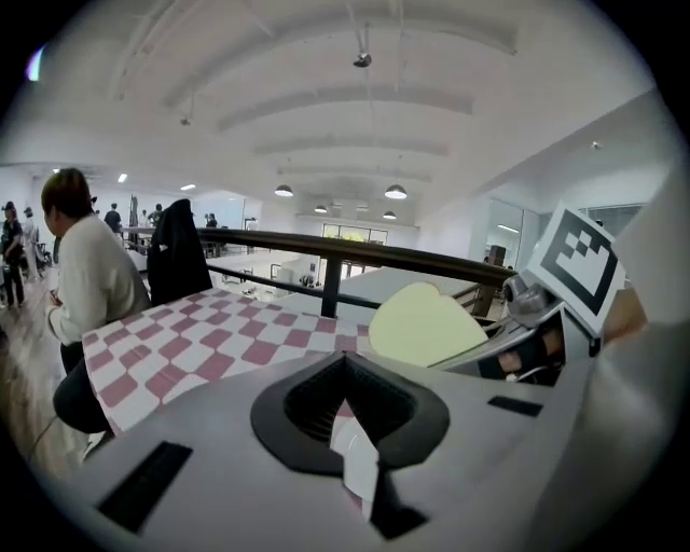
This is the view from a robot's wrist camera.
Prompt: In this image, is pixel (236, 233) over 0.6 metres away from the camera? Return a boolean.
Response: True

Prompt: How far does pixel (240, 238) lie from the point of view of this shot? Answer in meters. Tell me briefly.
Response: The depth is 0.76 metres.

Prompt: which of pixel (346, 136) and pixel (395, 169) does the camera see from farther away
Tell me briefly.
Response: Pixel (395, 169) lies farther out.

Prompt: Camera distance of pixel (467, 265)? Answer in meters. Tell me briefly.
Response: Depth: 0.54 metres.

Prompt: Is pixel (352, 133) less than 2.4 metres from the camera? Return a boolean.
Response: False

